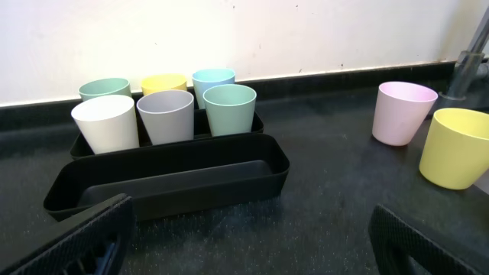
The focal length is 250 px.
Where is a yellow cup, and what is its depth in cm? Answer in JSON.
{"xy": [458, 147], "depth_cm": 28.9}
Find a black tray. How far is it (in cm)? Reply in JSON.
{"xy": [176, 177], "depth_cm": 34.3}
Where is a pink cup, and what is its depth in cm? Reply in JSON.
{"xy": [404, 111], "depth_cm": 36.7}
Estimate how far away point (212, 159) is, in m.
0.35
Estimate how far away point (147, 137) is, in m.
0.40
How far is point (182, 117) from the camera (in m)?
0.33
